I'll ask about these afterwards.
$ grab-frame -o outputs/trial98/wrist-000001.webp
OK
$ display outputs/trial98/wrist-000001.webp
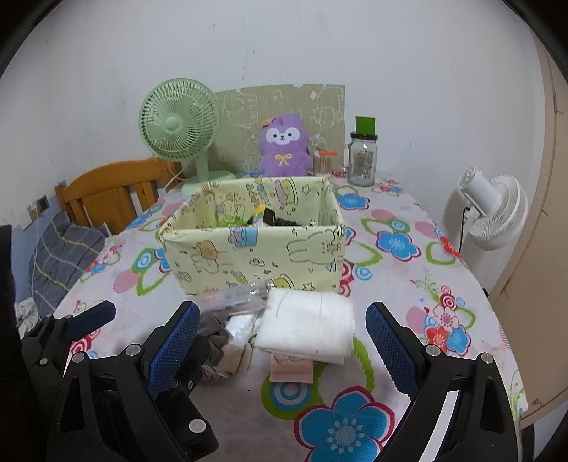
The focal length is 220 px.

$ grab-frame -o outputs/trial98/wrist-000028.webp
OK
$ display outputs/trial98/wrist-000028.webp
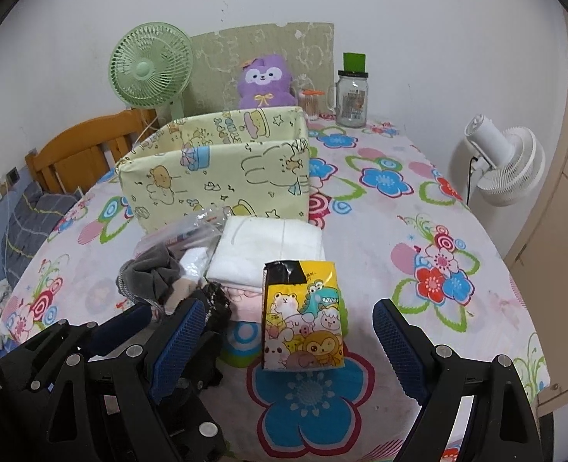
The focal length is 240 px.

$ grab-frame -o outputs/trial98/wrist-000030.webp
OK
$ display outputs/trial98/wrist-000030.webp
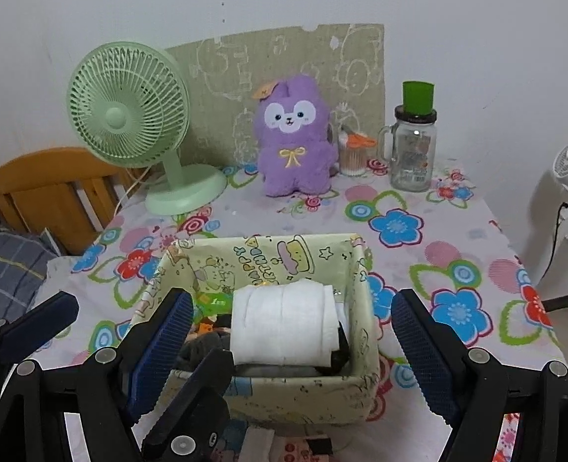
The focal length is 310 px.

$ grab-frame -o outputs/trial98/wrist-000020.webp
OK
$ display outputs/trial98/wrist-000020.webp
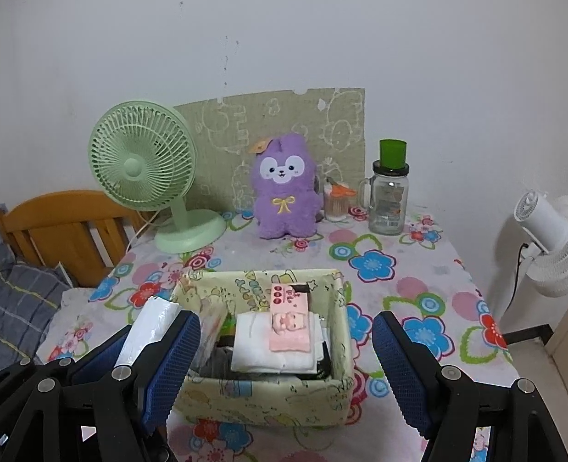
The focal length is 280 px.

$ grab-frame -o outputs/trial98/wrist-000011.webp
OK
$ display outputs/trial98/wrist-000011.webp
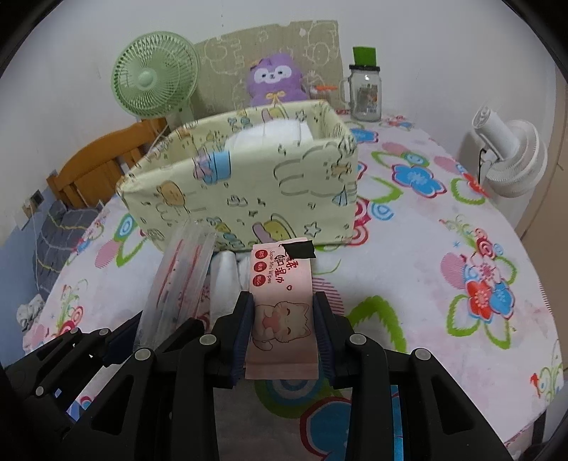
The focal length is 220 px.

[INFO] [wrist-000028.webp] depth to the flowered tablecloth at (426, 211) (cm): 27
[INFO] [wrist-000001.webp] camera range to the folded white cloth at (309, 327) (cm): 19
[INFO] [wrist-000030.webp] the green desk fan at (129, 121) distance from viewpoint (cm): 38
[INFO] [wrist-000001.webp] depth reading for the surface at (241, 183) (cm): 32
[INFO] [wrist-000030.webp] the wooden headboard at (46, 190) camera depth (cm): 75
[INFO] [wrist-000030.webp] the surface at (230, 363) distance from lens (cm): 11
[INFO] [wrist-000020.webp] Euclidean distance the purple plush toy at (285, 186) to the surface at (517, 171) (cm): 64
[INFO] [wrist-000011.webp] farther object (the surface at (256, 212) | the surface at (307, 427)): surface at (256, 212)
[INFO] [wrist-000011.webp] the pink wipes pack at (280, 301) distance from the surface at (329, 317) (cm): 4
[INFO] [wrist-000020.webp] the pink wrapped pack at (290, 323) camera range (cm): 27
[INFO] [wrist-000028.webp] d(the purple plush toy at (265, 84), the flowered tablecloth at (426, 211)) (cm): 45
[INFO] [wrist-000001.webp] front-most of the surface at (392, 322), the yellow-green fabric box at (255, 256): surface at (392, 322)
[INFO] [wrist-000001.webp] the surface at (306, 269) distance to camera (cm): 22
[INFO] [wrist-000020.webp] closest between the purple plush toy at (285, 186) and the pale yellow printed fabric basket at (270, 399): pale yellow printed fabric basket
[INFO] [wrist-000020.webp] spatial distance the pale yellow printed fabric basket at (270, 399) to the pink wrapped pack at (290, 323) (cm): 8
